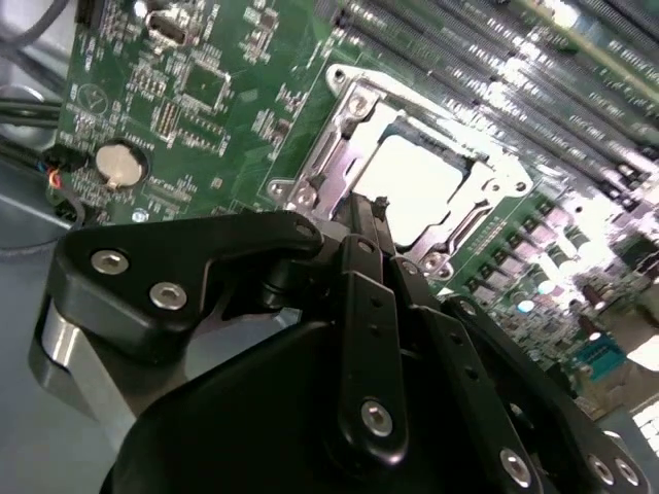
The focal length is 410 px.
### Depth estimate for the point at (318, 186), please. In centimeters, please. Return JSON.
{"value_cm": 17.9}

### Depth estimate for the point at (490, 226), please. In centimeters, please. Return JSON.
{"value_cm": 19.4}

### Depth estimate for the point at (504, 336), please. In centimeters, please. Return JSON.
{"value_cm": 11.3}

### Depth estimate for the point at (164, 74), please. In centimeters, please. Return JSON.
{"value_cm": 16.3}

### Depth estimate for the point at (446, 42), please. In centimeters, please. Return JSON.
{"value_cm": 15.0}

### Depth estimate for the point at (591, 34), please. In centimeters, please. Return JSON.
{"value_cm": 14.8}

